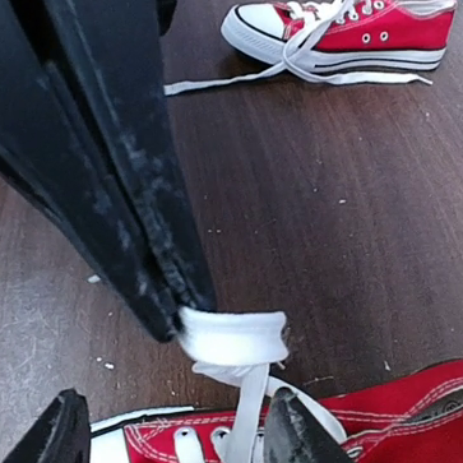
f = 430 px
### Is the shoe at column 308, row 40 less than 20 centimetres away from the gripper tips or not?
No

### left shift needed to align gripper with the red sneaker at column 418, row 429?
No

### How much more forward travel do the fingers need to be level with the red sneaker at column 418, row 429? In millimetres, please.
Close to 33 millimetres.

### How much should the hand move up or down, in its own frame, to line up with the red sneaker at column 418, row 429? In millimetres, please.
Go 82 millimetres down.

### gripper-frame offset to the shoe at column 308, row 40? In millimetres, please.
Shift 121 millimetres right, 56 millimetres up and 313 millimetres forward.

